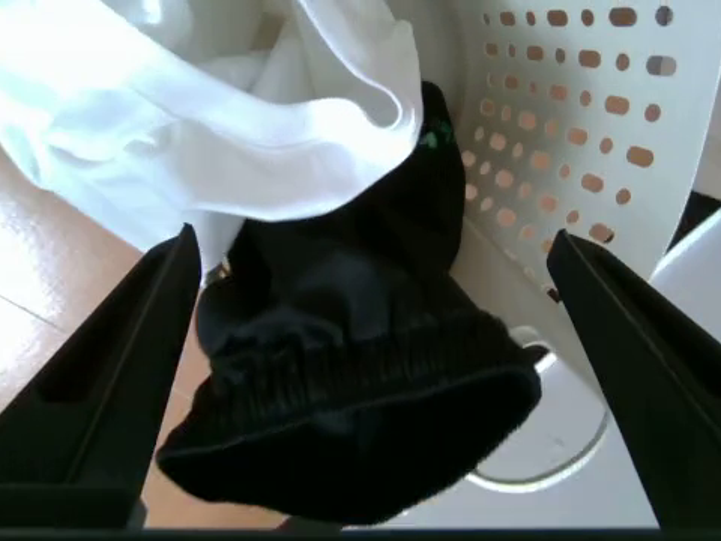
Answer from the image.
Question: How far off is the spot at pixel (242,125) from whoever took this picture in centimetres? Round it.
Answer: 23

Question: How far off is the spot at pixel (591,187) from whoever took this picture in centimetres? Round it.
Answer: 45

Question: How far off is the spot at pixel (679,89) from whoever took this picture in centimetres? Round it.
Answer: 36

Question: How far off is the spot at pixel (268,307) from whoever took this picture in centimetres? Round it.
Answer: 27

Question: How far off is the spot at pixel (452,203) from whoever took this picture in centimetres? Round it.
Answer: 53

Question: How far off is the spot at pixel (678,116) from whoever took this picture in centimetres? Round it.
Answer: 37

